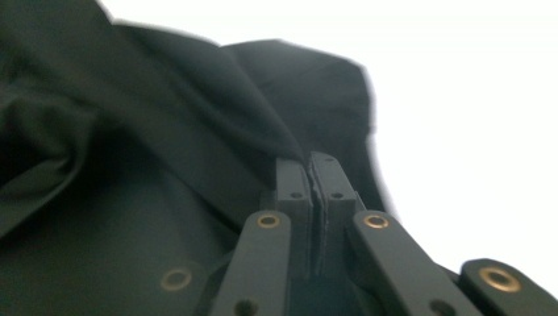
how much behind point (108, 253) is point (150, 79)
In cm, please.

2.6 centimetres.

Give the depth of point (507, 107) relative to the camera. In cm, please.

18.5 centimetres.

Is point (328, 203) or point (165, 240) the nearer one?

Point (328, 203).

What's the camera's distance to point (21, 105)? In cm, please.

15.6 centimetres.

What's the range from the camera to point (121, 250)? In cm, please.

13.2 centimetres.

